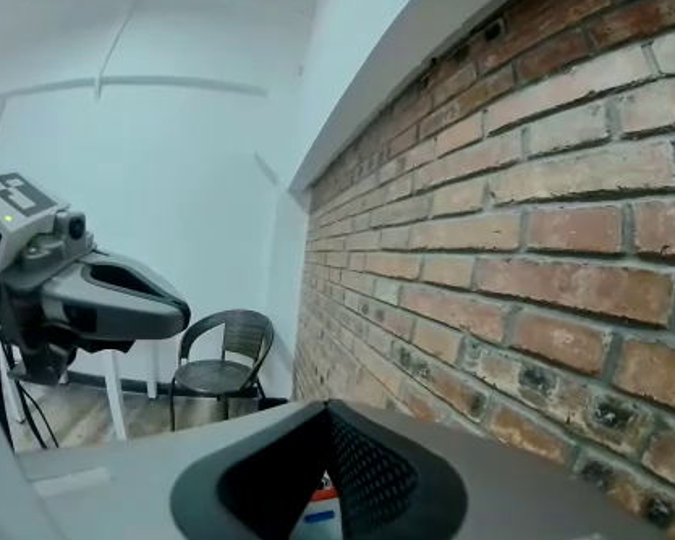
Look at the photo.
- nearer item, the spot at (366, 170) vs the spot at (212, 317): The spot at (366, 170)
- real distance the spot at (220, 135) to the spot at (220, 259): 0.80 m
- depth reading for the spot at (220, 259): 1.40 m
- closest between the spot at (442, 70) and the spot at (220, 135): The spot at (442, 70)
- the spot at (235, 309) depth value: 1.42 m
